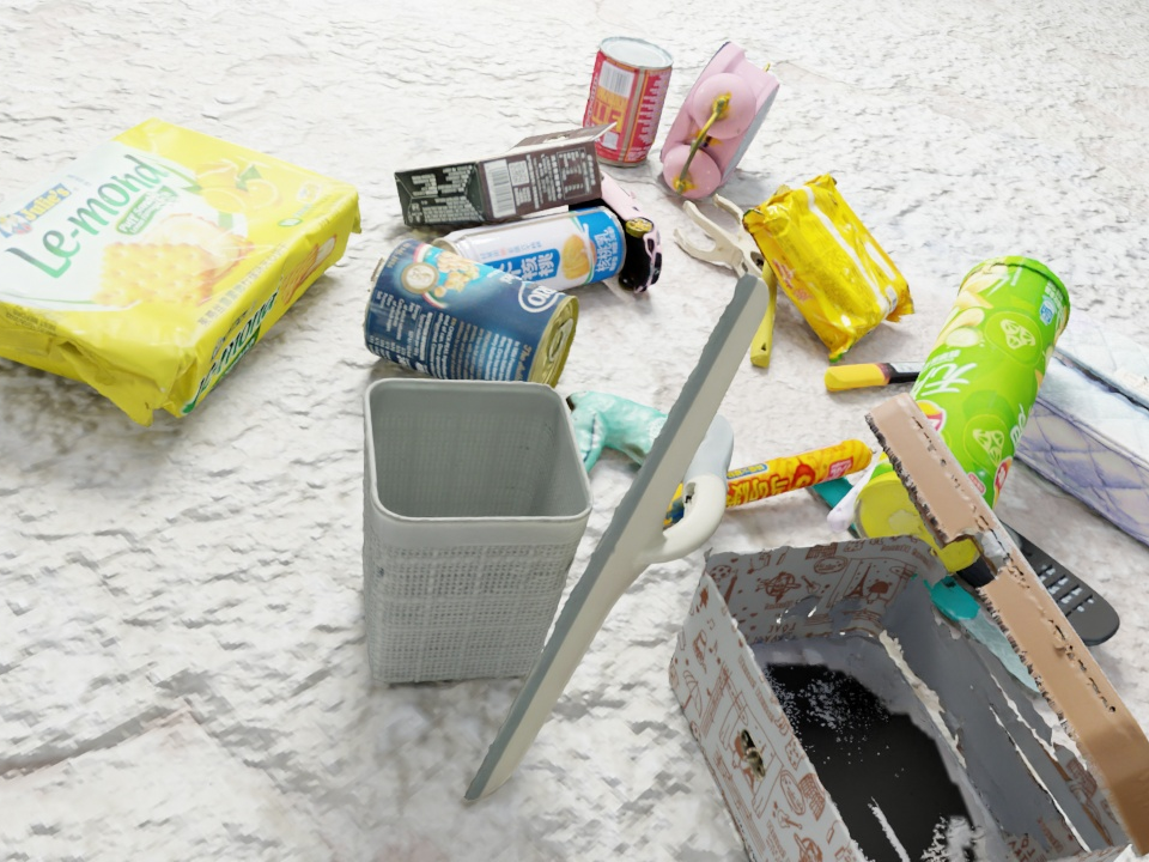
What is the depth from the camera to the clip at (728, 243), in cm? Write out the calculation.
Edges: (674, 230), (770, 268)
Actual size across the view ~ 8.2 cm
Apparent size = sqrt((770 - 674)**2 + (268 - 230)**2) = 103 px
Focal length ~ 1100 px
Distance from the camera = focal length * actual size / apparent size = 1100 * 8.2 / 103 = 87.6 cm
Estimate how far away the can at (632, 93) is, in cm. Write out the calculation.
Edges: (637, 38), (610, 164)
Actual size across the view ~ 11.2 cm
Apparent size = sqrt((637 - 610)**2 + (164 - 38)**2) = 129 px
Distance from the camera = focal length * actual size / apparent size = 1100 * 11.2 / 129 = 95.5 cm
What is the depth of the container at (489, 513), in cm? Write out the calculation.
Edges: (466, 380), (466, 680)
Actual size across the view ~ 13.5 cm
Apparent size = 680 - 380 = 300 px
Distance from the camera = focal length * actual size / apparent size = 1100 * 13.5 / 300 = 49.5 cm
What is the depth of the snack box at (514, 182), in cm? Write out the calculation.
Edges: (400, 208), (597, 161)
Actual size across the view ~ 14.6 cm
Apparent size = sqrt((597 - 400)**2 + (208 - 161)**2) = 203 px
Distance from the camera = focal length * actual size / apparent size = 1100 * 14.6 / 203 = 79.1 cm
